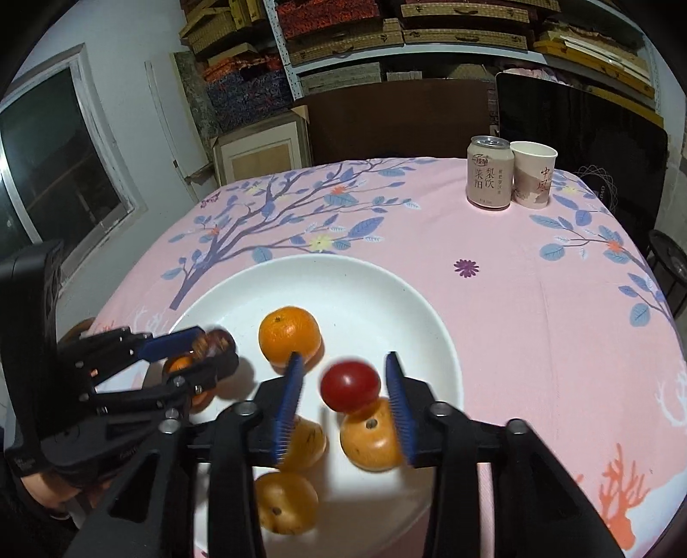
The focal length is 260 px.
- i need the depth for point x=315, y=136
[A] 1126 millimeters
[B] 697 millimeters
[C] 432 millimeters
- A
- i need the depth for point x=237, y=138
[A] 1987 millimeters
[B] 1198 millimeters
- B
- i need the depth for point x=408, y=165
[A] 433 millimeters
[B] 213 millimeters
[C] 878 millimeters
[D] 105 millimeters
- A
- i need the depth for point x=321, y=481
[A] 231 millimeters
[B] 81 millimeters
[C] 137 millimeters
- C
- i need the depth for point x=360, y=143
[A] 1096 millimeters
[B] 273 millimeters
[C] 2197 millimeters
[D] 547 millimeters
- A
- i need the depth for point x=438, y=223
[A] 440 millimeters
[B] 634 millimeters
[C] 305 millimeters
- C
